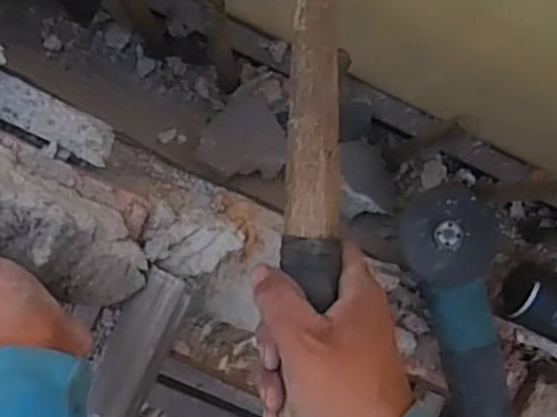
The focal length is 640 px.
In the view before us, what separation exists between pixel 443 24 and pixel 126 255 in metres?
0.77

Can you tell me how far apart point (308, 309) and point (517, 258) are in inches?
22.07

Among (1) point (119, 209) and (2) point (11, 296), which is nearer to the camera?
(2) point (11, 296)

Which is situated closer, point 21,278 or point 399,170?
point 21,278

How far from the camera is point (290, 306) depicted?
1.026ft

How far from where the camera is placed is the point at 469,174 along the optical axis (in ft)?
2.62

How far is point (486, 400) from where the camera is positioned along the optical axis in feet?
2.16

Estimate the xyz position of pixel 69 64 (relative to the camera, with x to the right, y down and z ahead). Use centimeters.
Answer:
(-24.2, -16.6, 76.1)

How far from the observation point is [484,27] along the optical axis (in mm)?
1020

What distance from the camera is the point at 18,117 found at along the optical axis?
447 mm

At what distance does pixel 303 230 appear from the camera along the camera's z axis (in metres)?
0.34

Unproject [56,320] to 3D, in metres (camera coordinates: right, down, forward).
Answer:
(-0.132, 0.067, 0.381)

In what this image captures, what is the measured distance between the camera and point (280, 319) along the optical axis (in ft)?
1.02

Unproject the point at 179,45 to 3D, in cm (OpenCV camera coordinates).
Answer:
(-11.7, -19.2, 77.4)

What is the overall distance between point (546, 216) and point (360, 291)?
0.57m

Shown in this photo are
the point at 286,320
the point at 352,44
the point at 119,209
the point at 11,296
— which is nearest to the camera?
the point at 286,320

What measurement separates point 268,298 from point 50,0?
0.58m

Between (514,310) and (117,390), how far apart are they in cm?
47.4

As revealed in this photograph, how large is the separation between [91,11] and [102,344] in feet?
1.46

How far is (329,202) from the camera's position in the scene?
33.8 centimetres

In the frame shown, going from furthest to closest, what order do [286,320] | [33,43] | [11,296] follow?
[33,43] > [11,296] > [286,320]

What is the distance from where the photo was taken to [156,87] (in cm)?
76.8

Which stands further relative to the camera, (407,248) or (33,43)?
(33,43)
